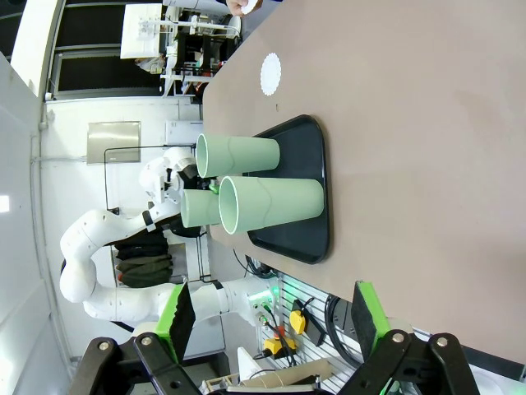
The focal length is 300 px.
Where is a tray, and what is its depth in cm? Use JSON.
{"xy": [302, 240], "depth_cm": 55.8}
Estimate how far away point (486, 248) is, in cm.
24.1
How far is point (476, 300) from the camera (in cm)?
25.0
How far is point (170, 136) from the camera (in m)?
4.005
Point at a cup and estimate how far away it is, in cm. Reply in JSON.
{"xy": [255, 203], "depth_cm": 41.7}
